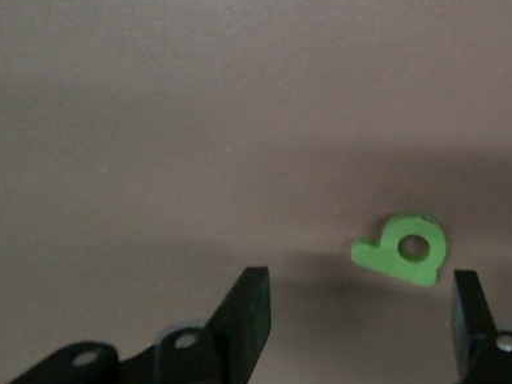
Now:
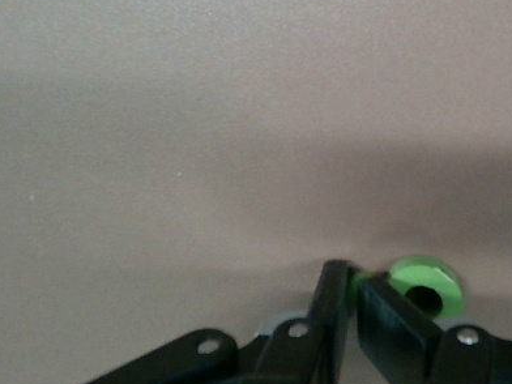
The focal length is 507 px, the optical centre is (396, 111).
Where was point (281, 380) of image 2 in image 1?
on the gripper
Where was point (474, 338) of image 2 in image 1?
on the gripper
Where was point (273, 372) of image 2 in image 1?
on the gripper
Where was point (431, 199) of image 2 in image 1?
[429, 181]
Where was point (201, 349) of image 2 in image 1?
on the gripper
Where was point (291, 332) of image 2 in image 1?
on the gripper
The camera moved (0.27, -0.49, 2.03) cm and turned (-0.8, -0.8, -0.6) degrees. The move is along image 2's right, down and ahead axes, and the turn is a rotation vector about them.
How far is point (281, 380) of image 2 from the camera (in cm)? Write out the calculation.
Match in image 1: it moves with the camera, so can't triangulate
Depth by eye ≈ 9.5 cm
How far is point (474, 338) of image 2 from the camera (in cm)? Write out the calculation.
Match in image 1: it moves with the camera, so can't triangulate
Depth by eye ≈ 11.2 cm
